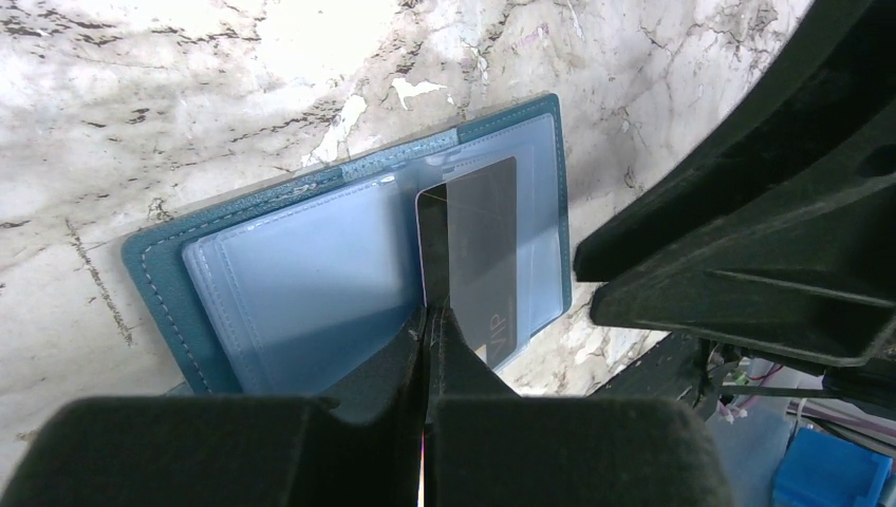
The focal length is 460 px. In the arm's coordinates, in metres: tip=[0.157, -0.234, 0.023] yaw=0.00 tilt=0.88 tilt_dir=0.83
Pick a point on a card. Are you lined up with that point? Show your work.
Card: at (468, 206)
Going straight down, the gripper lands at: (401, 302)
Gap right in the picture ≈ 0.023 m
Gap up in the picture ≈ 0.033 m
Picture right, in the arm's axes = (cos(yaw), sin(yaw)) = (cos(0.00), sin(0.00)) = (1.000, 0.000)
Picture up, in the arm's axes = (-sin(yaw), cos(yaw)) = (0.000, 1.000)
Move = gap right × picture right + gap up × picture up = 0.023 × (1.000, 0.000) + 0.033 × (0.000, 1.000) = (0.023, 0.033) m
New position = tip + move = (0.157, -0.234) + (0.023, 0.033) = (0.180, -0.201) m
Length of the move = √(0.023² + 0.033²) = 0.040 m
Lined up (within 0.02 m)? 0.040 ≥ 0.02, so no
